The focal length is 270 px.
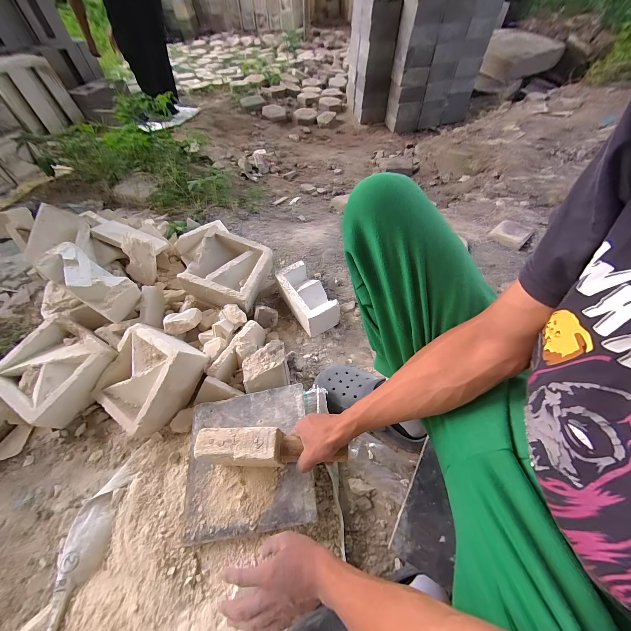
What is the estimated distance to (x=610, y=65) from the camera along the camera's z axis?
1463 mm

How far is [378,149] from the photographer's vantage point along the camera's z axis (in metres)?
2.012

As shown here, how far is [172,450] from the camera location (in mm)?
574

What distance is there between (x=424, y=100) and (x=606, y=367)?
8.641 feet

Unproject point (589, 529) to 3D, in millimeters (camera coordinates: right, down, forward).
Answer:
(209, 163, 205)

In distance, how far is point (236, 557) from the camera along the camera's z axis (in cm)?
45.5

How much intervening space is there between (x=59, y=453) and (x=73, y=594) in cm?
26.8

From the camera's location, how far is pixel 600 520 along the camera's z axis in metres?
0.201

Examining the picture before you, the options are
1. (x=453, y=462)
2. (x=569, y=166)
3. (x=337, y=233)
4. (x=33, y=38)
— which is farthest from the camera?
(x=33, y=38)

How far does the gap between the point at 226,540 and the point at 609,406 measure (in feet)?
1.843

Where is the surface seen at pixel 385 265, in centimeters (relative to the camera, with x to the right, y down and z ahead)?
(9.7, -6.9, 37.2)

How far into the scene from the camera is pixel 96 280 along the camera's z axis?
651 millimetres

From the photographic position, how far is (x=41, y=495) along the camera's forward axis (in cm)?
55.4

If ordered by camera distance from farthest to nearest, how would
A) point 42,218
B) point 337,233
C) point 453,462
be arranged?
point 337,233
point 42,218
point 453,462

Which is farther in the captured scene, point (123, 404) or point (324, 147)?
point (324, 147)

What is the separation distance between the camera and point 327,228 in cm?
109.6

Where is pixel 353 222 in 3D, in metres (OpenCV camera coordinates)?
(0.053, -0.130, 0.375)

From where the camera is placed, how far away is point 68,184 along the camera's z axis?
126.2 centimetres

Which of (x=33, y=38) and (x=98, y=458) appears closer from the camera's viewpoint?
(x=98, y=458)

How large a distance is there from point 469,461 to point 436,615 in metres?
0.142

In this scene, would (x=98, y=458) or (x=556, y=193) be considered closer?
(x=98, y=458)

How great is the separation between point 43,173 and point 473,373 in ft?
6.310

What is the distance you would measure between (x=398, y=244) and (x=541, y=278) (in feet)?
0.529
